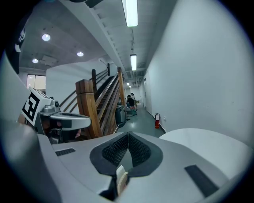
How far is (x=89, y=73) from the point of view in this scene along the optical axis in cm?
267.5

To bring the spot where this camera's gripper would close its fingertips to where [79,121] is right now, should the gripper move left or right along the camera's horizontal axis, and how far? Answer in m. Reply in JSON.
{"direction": "left", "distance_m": 0.118}

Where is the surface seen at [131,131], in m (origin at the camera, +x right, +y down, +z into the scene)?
(0.101, 0.896, 1.834)

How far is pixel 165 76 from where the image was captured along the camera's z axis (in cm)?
112.5

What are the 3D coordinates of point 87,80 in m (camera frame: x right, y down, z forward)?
(-0.493, -0.274, 0.611)

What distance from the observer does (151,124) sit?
2059mm

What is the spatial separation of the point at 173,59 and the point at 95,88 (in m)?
3.383

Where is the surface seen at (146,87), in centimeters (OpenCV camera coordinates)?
(99.6, -90.4, 330.6)

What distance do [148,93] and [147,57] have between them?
5.605 feet

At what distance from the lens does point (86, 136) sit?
3.871 ft

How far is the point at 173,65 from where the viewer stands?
0.769 m

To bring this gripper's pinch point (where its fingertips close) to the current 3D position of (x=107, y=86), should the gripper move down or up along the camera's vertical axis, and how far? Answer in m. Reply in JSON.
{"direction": "up", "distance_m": 0.450}

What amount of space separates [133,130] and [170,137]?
5.388 ft

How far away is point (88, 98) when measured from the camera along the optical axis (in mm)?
627

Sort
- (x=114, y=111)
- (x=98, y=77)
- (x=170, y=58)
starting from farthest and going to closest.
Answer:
1. (x=98, y=77)
2. (x=114, y=111)
3. (x=170, y=58)

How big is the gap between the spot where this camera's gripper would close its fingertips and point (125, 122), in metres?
2.505

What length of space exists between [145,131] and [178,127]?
104.0 centimetres

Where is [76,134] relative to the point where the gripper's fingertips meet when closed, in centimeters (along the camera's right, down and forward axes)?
(-14.8, 4.0, 2.8)

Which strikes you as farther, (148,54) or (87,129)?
(148,54)

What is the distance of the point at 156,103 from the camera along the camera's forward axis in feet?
6.448

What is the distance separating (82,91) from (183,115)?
138.3cm

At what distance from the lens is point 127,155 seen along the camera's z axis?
3.156 feet

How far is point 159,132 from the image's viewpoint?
1.503 meters

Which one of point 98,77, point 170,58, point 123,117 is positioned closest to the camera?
point 170,58

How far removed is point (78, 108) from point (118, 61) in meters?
2.357

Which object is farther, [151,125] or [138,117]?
[138,117]
